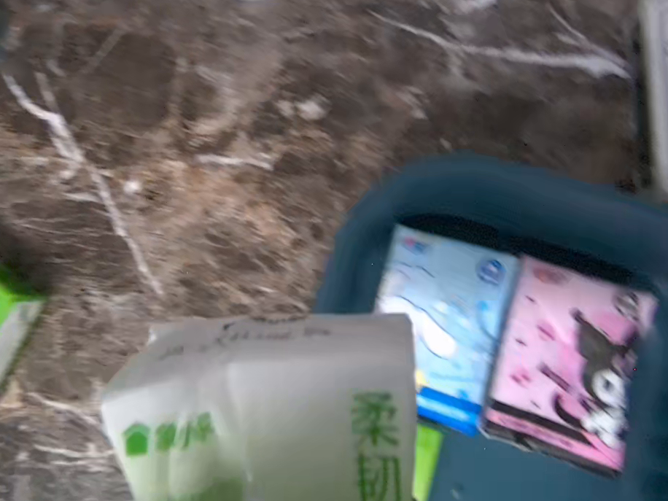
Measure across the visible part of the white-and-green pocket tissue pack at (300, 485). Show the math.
Physical span ≈ 4.3 cm
Endpoints: (129, 485), (411, 485)
Span in the image = 411 - 129 = 282 px
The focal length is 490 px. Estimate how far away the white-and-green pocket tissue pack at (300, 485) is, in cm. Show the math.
Distance = focal length × physical span / span in the image = 490 × 4.3 / 282 = 7.5 cm
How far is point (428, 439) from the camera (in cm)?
20.9
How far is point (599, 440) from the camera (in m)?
0.194
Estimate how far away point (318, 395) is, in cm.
7.4
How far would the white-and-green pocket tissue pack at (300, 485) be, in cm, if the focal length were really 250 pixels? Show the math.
Distance = focal length × physical span / span in the image = 250 × 4.3 / 282 = 3.8 cm
